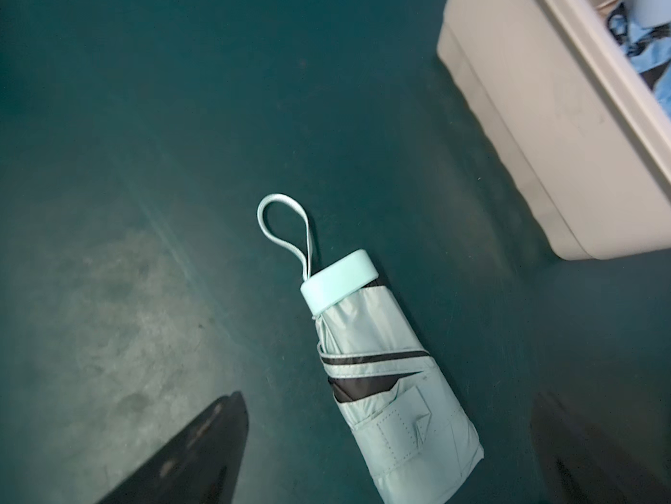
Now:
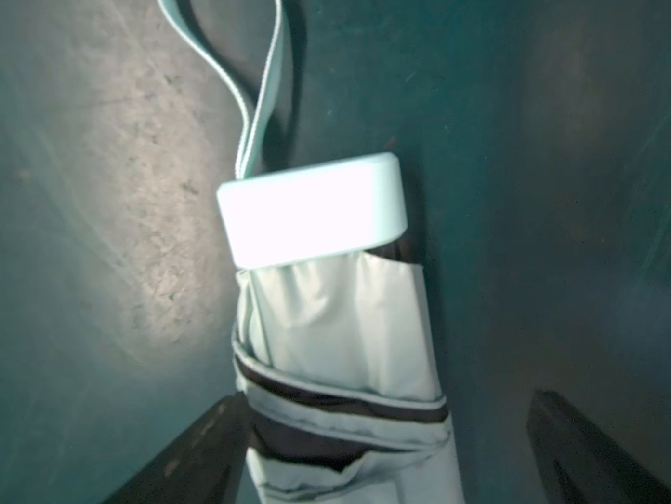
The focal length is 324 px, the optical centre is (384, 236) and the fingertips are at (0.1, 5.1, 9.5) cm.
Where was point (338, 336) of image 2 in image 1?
[365, 327]
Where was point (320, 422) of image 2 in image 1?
[371, 370]
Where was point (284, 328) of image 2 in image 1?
[343, 330]
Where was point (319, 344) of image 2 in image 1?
[359, 333]
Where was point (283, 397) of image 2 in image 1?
[351, 364]
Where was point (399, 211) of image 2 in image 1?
[371, 267]
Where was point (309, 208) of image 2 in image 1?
[340, 275]
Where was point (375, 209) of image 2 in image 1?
[362, 268]
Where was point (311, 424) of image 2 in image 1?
[367, 372]
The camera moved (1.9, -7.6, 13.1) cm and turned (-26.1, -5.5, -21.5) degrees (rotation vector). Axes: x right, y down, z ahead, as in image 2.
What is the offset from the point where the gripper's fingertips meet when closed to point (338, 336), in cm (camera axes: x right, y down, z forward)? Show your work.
Same point in image 1: (365, 327)
Lens distortion: small
Corrected for the turn = (365, 327) rotated by (26.1, 5.5, 21.5) degrees = (392, 173)
Disparity in y = 173 - 336 = -163 px
Pixels from centre = 173 - 236 = -63 px
Depth = (focal length · move down - pixels from centre · move ahead) / disparity = (324 · (-7.6) - (-63) · 13.1) / (-163) = (-2462.4 - (-825.3)) / (-163) = -1637.1 / (-163) = 10.0 cm
Right of the camera ≈ -1.4 cm
Down from the camera ≈ 2.9 cm
From the fingertips = (right, down, depth) - fingertips = (-1.4, 2.9, 10.0) - (0.1, 5.1, 9.5) = (-1.5, -2.2, 0.5) cm
If I closed now, would that point be between the fingertips? maybe
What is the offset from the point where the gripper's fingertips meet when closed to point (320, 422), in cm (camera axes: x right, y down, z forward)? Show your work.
Same point in image 1: (371, 370)
Lens distortion: small
Corrected for the turn = (371, 370) rotated by (26.1, 5.5, 21.5) degrees = (384, 211)
Disparity in y = 211 - 422 = -211 px
Pixels from centre = 211 - 236 = -25 px
Depth = (focal length · move down - pixels from centre · move ahead) / disparity = (324 · (-7.6) - (-25) · 13.1) / (-211) = (-2462.4 - (-327.5)) / (-211) = -2134.9 / (-211) = 10.1 cm
Right of the camera ≈ -2.0 cm
Down from the camera ≈ 5.4 cm
From the fingertips = (right, down, depth) - fingertips = (-2.0, 5.4, 10.1) - (0.1, 5.1, 9.5) = (-2.1, 0.3, 0.6) cm
If I closed now, would that point be between the fingertips? maybe
